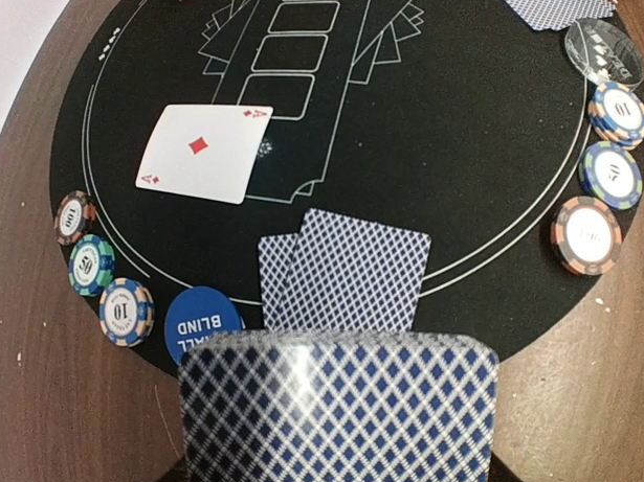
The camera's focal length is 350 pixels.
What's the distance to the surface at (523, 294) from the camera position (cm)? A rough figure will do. 15 centimetres
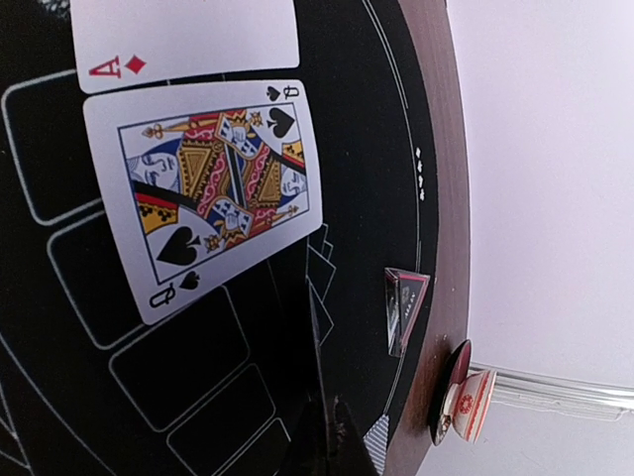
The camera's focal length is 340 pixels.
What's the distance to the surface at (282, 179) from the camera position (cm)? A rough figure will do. 12 centimetres
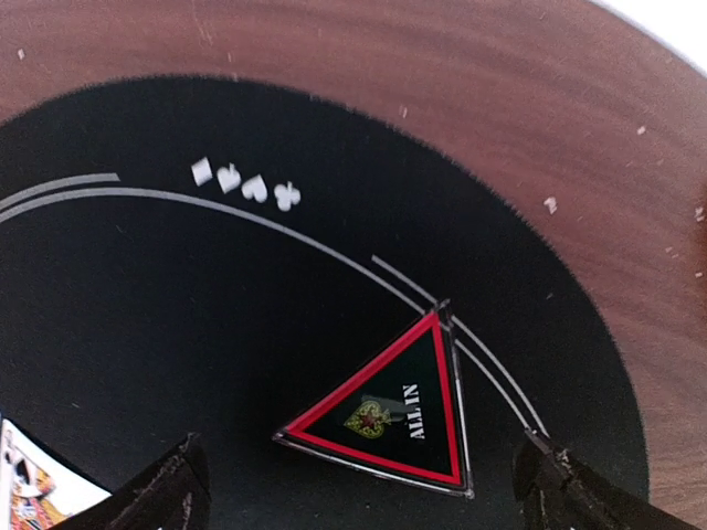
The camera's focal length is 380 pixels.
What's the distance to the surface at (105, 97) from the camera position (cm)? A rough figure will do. 12 centimetres
